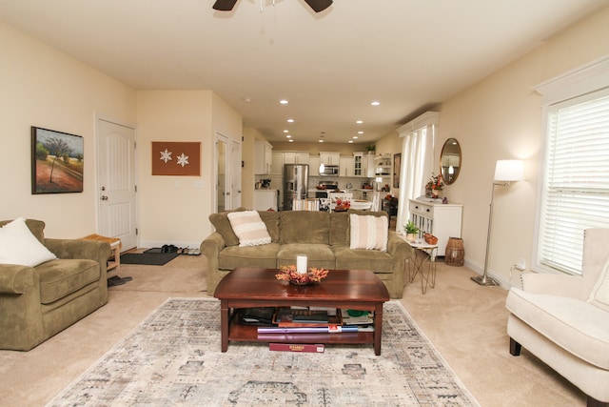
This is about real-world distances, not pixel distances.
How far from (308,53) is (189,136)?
2632mm

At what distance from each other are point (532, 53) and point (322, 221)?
2933 millimetres

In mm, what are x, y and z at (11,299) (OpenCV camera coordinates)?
(-1983, 651, 2061)

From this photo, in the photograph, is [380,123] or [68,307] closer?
[68,307]

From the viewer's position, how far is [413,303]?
10.0 ft

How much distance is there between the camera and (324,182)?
11086 mm

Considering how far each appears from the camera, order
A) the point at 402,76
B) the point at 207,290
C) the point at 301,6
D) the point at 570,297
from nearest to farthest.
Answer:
the point at 570,297 → the point at 301,6 → the point at 207,290 → the point at 402,76

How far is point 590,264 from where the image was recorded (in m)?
2.13

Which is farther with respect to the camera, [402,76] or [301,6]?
[402,76]

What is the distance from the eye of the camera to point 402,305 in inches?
118

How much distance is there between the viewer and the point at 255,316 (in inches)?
89.7

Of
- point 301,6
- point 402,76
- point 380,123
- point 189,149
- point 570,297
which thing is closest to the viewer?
point 570,297

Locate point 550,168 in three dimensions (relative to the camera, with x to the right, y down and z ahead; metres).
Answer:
(2.46, -0.35, 3.04)

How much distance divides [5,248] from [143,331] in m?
1.19

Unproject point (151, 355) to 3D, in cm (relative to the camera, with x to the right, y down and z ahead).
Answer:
(-104, 103, 206)

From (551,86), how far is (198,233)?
16.6 feet

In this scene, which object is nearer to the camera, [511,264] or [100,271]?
[100,271]

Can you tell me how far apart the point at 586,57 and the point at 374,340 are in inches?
119

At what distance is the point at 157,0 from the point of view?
2.47 metres

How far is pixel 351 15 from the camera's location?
263 centimetres

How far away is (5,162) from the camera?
115 inches

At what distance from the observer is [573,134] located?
279 cm

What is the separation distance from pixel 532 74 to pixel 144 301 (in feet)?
15.3
